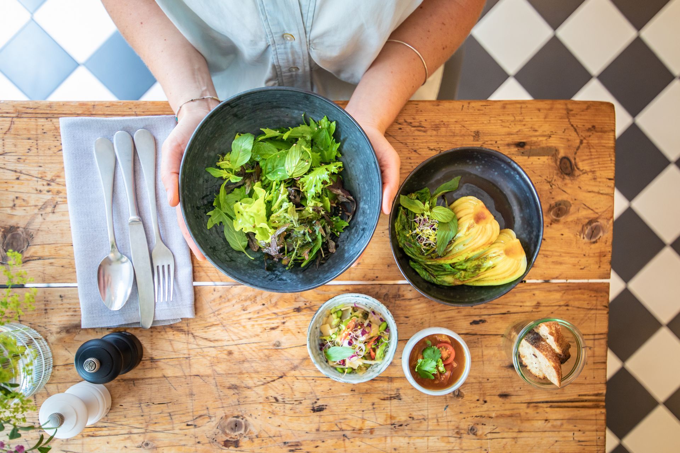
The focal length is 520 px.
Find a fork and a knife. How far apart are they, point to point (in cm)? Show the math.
Fork: pixel (159, 247), depth ≈ 59.3 cm
Knife: pixel (136, 231), depth ≈ 59.1 cm
Gap in the image plane ≈ 3.1 cm
Depth gap = 59.3 - 59.1 = 0.2 cm
Total distance = √(gap in the image plane² + depth gap²) = √(3.1² + 0.2²) = 3.1 cm
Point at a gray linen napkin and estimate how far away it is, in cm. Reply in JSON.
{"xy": [96, 220], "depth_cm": 59.5}
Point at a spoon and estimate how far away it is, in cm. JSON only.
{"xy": [115, 261], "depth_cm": 59.1}
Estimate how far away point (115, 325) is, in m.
0.595
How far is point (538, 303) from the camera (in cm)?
61.8
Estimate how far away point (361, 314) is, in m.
0.601
